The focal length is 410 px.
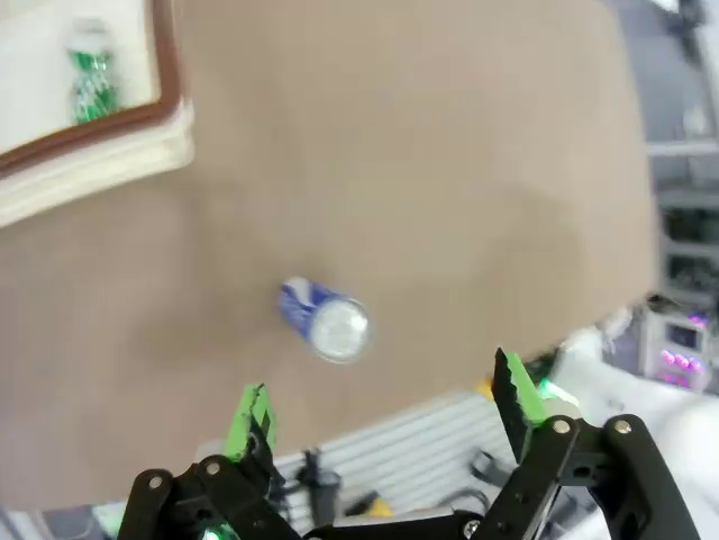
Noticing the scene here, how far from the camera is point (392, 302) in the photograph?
1.572ft

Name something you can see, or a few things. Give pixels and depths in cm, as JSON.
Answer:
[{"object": "green can", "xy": [92, 84], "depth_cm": 27.9}]

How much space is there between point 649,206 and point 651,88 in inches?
101.48

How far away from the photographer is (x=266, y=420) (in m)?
0.132

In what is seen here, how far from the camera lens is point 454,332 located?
0.518 meters

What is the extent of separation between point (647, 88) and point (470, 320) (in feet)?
9.856

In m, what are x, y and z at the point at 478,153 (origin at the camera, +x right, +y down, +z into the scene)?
(0.153, -0.161, 0.501)

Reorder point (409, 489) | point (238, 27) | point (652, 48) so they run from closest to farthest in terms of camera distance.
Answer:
1. point (238, 27)
2. point (409, 489)
3. point (652, 48)

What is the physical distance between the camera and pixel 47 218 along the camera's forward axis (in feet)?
1.058

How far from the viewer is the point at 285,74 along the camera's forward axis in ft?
1.303

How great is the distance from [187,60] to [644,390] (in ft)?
2.770

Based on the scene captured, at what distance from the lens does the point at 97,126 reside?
169 mm

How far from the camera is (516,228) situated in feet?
1.768

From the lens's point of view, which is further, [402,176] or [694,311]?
[694,311]

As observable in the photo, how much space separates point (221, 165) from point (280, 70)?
0.403ft

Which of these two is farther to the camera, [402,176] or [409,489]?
[409,489]

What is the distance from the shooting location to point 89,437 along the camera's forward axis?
1.181 ft

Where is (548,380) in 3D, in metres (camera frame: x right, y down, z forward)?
(0.383, 0.211, 0.751)
